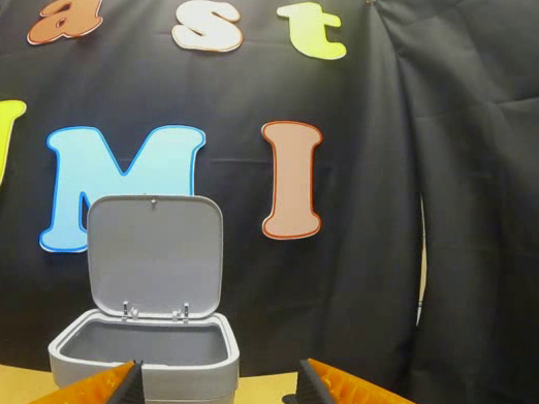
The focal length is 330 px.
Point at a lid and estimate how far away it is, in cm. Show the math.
Pixel: (156, 234)
Endpoints: (88, 256), (221, 256)
Size in the image = 221 - 88 = 133 px
Real size ~ 18.7 cm
Distance = focal length * real size / size in the image = 330 * 18.7 / 133 = 46.4 cm
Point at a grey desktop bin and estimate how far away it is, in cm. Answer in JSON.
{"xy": [156, 323], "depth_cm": 44.1}
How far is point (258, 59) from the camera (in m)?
0.718
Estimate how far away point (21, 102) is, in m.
0.613
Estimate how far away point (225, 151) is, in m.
0.686
